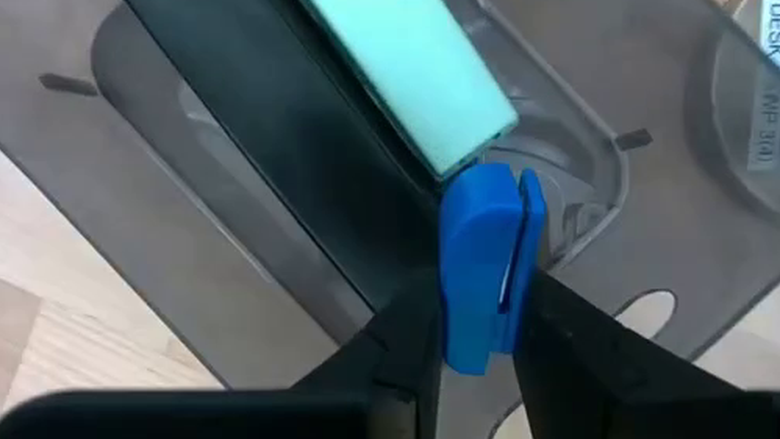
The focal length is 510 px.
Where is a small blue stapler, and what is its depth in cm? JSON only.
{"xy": [480, 258], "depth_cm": 8.5}
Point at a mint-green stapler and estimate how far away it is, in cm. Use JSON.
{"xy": [375, 22], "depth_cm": 11.6}
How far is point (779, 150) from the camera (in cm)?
16.0
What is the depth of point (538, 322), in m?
0.082
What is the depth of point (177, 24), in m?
0.113
